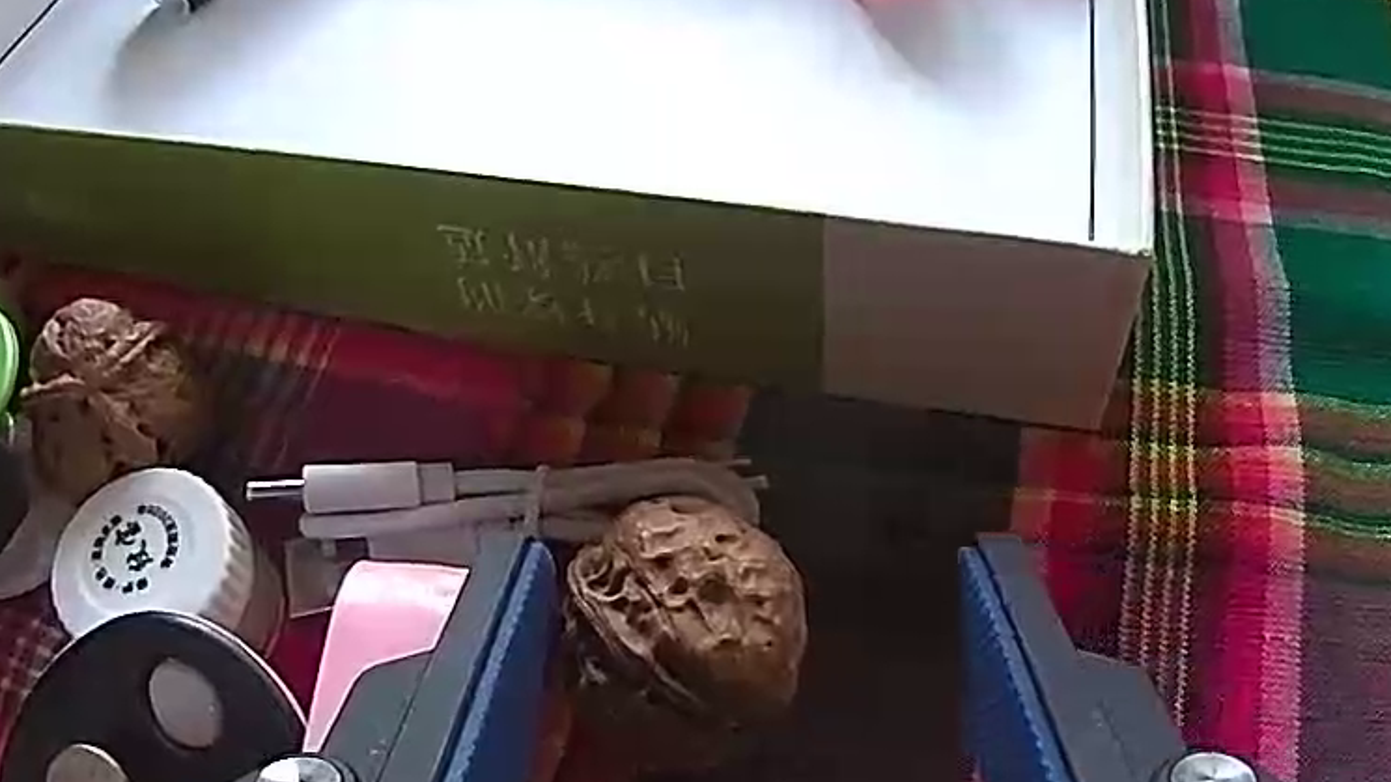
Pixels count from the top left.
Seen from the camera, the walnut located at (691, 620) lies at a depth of 11 cm.
